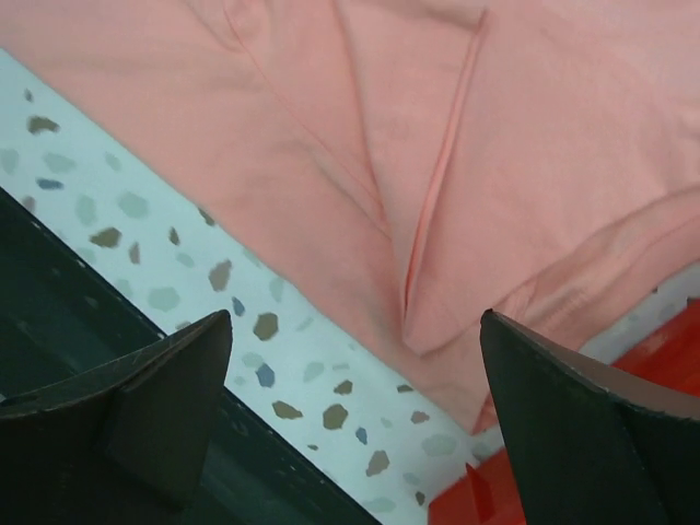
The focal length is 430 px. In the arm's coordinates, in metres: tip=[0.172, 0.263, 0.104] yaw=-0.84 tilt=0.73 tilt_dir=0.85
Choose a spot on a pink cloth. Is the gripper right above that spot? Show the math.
Pink cloth: at (433, 161)
Going straight down, the gripper lands at: (374, 274)
Error right in the image ~ 0.031 m
Error up in the image ~ 0.062 m
Image right, in the arm's axes = (cos(yaw), sin(yaw)) = (cos(-0.84), sin(-0.84)) = (0.667, -0.745)
Image up, in the arm's axes = (-sin(yaw), cos(yaw)) = (0.745, 0.667)
Move = error right * image right + error up * image up = 0.031 * (0.667, -0.745) + 0.062 * (0.745, 0.667) = (0.067, 0.018) m
Goal = tip + move = (0.172, 0.263) + (0.067, 0.018) = (0.239, 0.281) m
Distance to move = sqrt(0.067**2 + 0.018**2) = 0.069 m
Lined up (within 0.02 m)? 0.069 >= 0.02, so no
